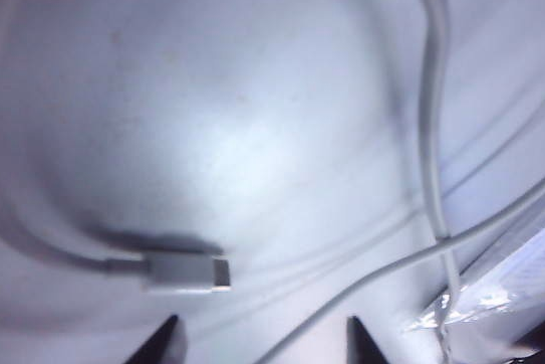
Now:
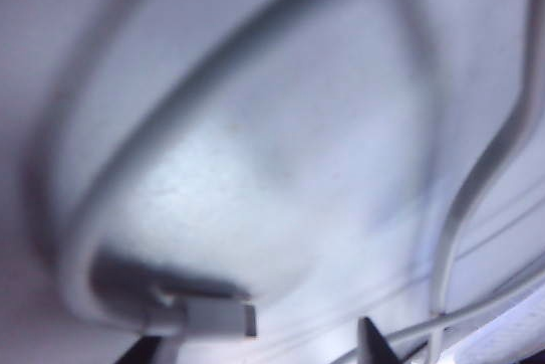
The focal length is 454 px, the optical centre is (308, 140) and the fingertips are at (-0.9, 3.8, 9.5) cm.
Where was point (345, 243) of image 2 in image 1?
[322, 173]
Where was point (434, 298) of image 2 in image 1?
[435, 225]
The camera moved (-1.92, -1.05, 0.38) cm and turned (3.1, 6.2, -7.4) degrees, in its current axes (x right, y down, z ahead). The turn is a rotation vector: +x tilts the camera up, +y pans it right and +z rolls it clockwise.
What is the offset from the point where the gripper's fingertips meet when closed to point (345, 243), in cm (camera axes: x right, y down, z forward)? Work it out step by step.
Match in image 1: (322, 173)
Lens distortion: small
With the camera's turn undone = (322, 173) rotated by (-3.1, -6.2, 7.4) degrees = (267, 196)
Shift in x = 267 − 345 = -78 px
Pixels from centre = 267 − 308 = -41 px
Depth = (focal length × move right − pixels from centre × move ahead) ÷ shift = (454 × (-1.92) − (-41) × 0.38) ÷ (-78) = (-871.68 − (-15.58)) ÷ (-78) = -856.1 ÷ (-78) = 11.0 cm
Right of the camera = (x − centre x) × depth ÷ focal length = (345 − 308) × 11.0 ÷ 454 = 0.9 cm
Down from the camera = (y − centre y) × depth ÷ focal length = (243 − 140) × 11.0 ÷ 454 = 2.5 cm
From the fingertips = (right, down, depth) − fingertips = (0.9, 2.5, 11.0) − (-0.9, 3.8, 9.5) = (1.8, -1.3, 1.5) cm
Between the fingers? no
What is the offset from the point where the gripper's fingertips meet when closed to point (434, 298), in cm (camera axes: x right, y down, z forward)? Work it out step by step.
Match in image 1: (435, 225)
Lens distortion: small
With the camera's turn undone = (435, 225) rotated by (-3.1, -6.2, 7.4) degrees = (371, 261)
Shift in x = 371 − 434 = -63 px
Pixels from centre = 371 − 308 = 63 px
Depth = (focal length × move right − pixels from centre × move ahead) ÷ shift = (454 × (-1.92) − 63 × 0.38) ÷ (-63) = (-871.68 − 23.94) ÷ (-63) = -895.62 ÷ (-63) = 14.2 cm
Right of the camera = (x − centre x) × depth ÷ focal length = (434 − 308) × 14.2 ÷ 454 = 3.9 cm
Down from the camera = (y − centre y) × depth ÷ focal length = (298 − 140) × 14.2 ÷ 454 = 4.9 cm
From the fingertips = (right, down, depth) − fingertips = (3.9, 4.9, 14.2) − (-0.9, 3.8, 9.5) = (4.8, 1.1, 4.7) cm
Between the fingers? no
